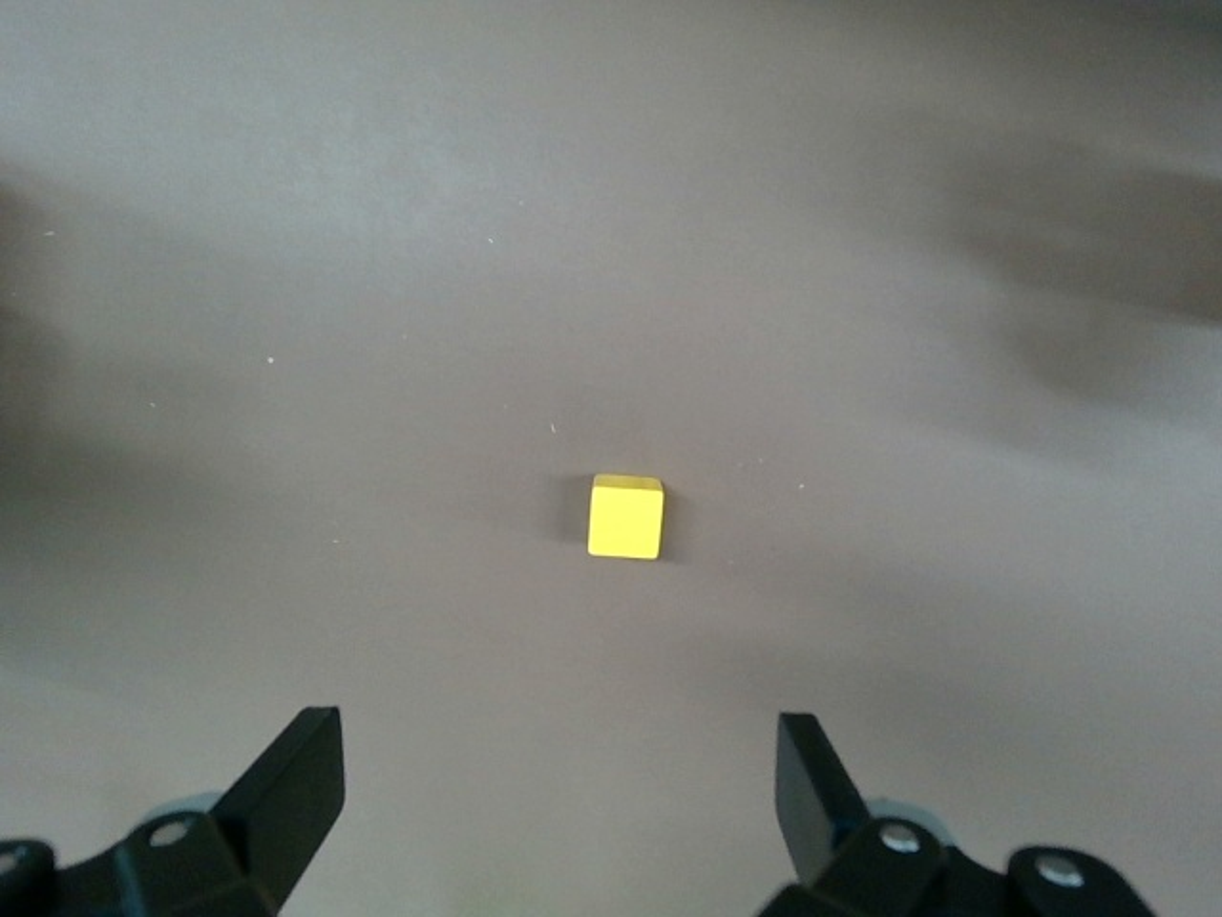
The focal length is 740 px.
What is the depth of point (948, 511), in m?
0.559
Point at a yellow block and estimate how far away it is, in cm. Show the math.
Pixel: (625, 505)
Endpoints: (590, 513), (662, 520)
Apparent size = √((662 - 590)² + (520 - 513)²) = 72 px
Actual size ≈ 5.1 cm
Distance from the camera = focal length · actual size / apparent size = 740 · 5.1 / 72 = 52.4 cm
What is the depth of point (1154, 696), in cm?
57.5
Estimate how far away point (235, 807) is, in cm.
11.3
